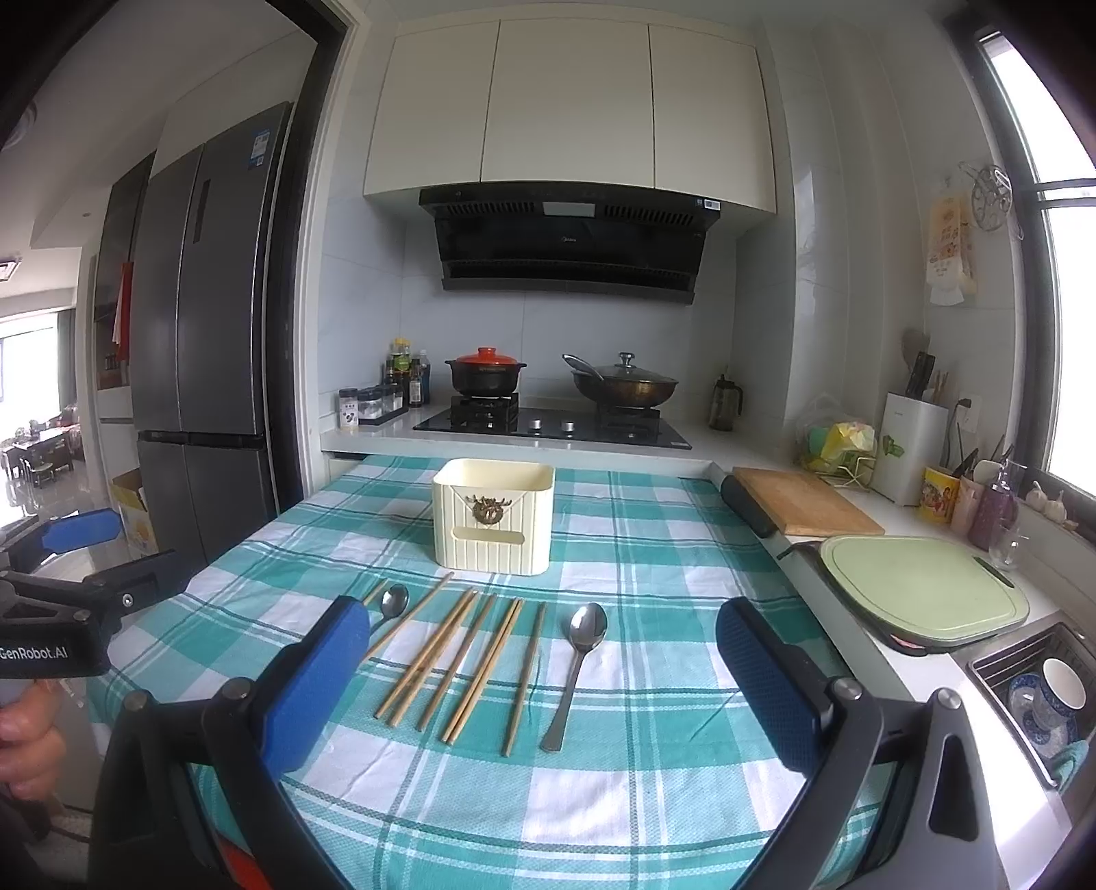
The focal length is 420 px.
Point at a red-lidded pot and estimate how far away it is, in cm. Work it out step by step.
Location: (485, 375)
Endpoints: (452, 372), (518, 372)
Span in pixels = 518 − 452 = 66 px
Physical span ≈ 20.2 cm
Depth = focal length × physical span / span in pixels = 420 × 20.2 / 66 = 128.5 cm
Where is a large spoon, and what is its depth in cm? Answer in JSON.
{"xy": [588, 628], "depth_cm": 44.4}
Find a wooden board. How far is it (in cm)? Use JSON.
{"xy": [796, 502], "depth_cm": 65.6}
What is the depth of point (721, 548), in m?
0.662
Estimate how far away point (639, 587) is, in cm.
55.1
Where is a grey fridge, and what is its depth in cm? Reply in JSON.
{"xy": [222, 326], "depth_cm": 92.5}
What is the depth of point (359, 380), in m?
1.259
